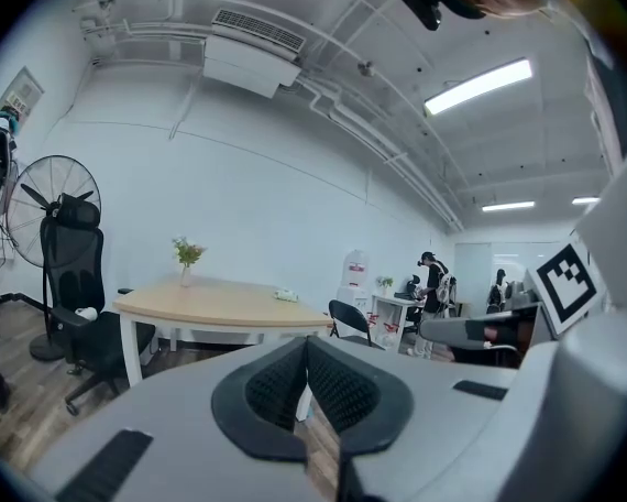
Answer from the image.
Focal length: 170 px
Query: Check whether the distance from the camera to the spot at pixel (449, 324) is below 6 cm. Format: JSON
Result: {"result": false}
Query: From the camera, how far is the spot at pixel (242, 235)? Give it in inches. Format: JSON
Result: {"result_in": 61.8}
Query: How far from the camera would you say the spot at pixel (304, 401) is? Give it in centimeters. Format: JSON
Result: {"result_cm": 75.2}
